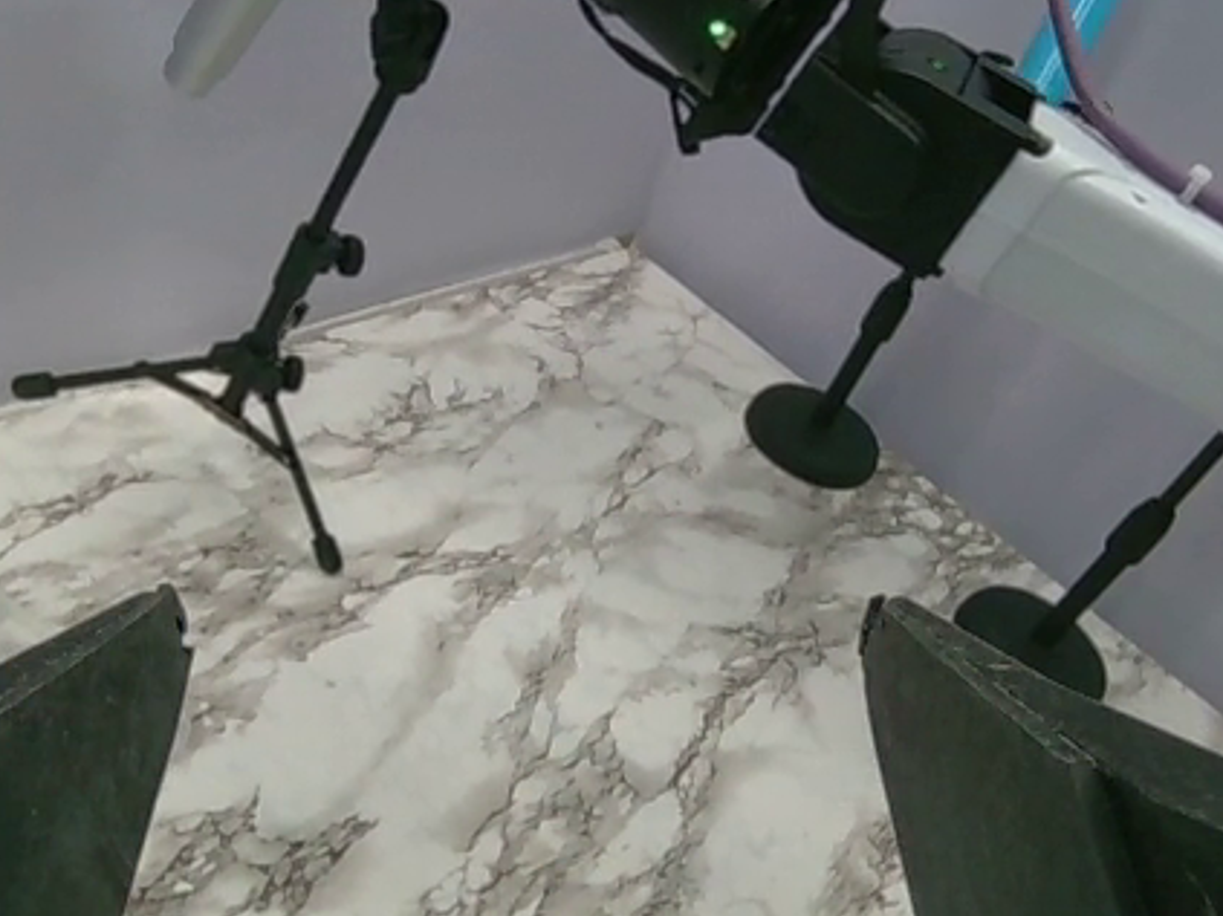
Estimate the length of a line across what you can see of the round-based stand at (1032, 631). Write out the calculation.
Physical size ≈ 10.3 cm
Opposite edges: (972, 596), (1104, 673)
Size in the image = √((1104 - 972)² + (673 - 596)²) = 153 px
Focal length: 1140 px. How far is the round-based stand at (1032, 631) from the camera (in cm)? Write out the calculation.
Depth = focal length · physical size / size in the image = 1140 · 10.3 / 153 = 76.7 cm
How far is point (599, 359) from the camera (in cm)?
89.0
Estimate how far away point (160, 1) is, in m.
0.575
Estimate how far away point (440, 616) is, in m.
0.647
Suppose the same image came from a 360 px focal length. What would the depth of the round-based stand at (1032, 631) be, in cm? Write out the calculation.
Depth = focal length · physical size / size in the image = 360 · 10.3 / 153 = 24.2 cm
